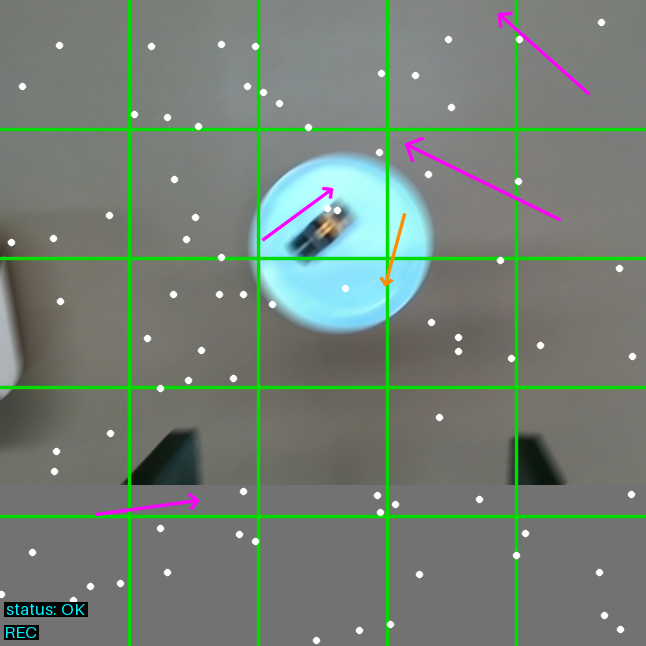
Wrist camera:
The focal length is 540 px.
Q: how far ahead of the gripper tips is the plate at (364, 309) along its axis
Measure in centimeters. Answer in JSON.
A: {"value_cm": 41.8}
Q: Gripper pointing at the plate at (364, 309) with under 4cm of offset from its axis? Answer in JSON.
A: {"value": false}
